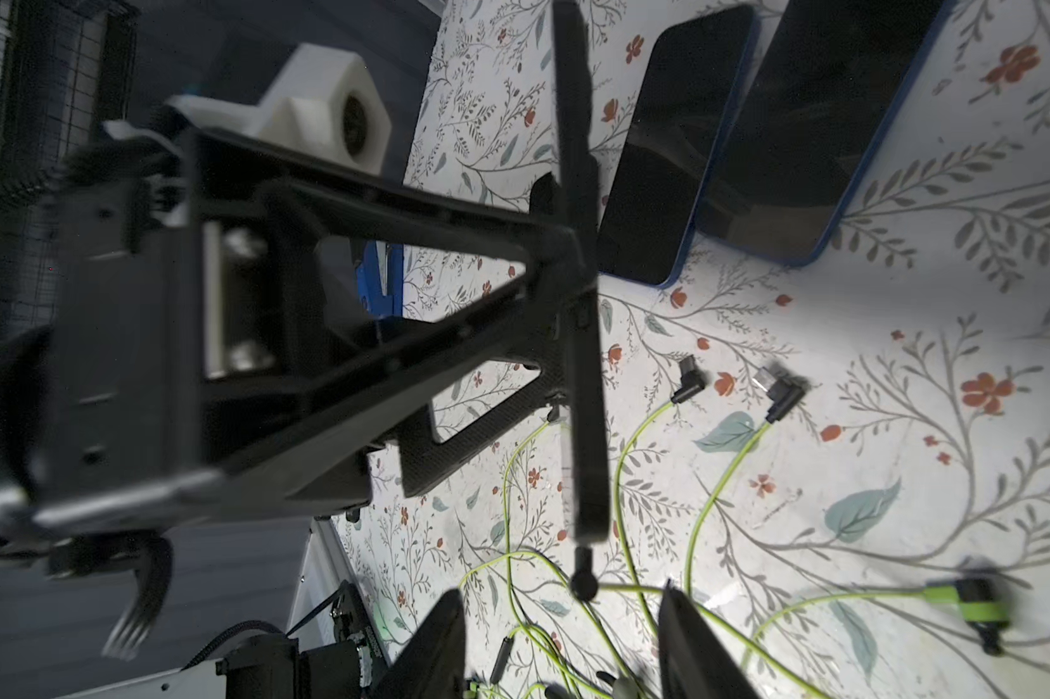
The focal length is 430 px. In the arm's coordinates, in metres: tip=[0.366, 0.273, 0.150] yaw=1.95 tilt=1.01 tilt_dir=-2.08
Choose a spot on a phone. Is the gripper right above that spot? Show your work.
Phone: at (697, 56)
Going straight down, the gripper lands at: (791, 557)
Gap right in the picture ≈ -0.012 m
Gap up in the picture ≈ 0.253 m
Picture right, in the arm's axes = (cos(yaw), sin(yaw)) = (cos(1.95), sin(1.95)) = (-0.370, 0.929)
Picture up, in the arm's axes = (-sin(yaw), cos(yaw)) = (-0.929, -0.370)
Move = gap right * picture right + gap up * picture up = -0.012 * (-0.370, 0.929) + 0.253 * (-0.929, -0.370) = (-0.231, -0.105) m
Goal = tip + move = (0.366, 0.273) + (-0.231, -0.105) = (0.135, 0.168) m
Length of the move = sqrt((-0.231)^2 + (-0.105)^2) = 0.254 m
Lined up (within 0.02 m)? 0.254 >= 0.02, so no
